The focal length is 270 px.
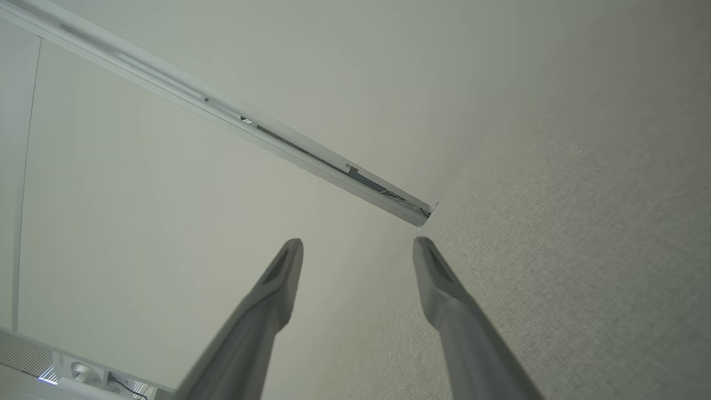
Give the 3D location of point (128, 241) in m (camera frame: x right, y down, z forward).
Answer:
(-0.621, 0.057, 0.736)

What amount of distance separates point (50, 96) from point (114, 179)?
222 millimetres

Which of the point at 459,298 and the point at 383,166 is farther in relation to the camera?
the point at 383,166

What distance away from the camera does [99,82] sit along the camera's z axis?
23.44 inches

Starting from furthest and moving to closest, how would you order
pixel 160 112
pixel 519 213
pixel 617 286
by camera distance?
pixel 160 112 → pixel 519 213 → pixel 617 286

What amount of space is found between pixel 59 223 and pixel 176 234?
31.2cm

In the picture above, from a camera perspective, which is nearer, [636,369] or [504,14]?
[636,369]

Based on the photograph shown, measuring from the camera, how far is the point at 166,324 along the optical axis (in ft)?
2.72

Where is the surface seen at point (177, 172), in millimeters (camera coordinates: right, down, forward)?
(-447, -122, 683)

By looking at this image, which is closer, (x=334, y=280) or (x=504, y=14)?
(x=504, y=14)

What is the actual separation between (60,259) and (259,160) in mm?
653

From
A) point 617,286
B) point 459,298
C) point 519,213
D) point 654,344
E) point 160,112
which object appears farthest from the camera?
point 160,112

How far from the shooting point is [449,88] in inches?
24.69

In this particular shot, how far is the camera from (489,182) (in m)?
0.35

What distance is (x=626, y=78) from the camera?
0.747ft

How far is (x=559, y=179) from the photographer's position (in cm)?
23.9

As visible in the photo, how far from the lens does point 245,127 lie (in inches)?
25.99

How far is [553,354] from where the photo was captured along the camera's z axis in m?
0.17

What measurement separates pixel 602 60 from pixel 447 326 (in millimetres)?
360

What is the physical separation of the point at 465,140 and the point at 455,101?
0.10 metres

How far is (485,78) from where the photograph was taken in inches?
24.35

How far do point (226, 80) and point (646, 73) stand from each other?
0.70 m

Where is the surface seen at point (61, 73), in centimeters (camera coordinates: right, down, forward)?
(-65.8, -33.0, 57.6)
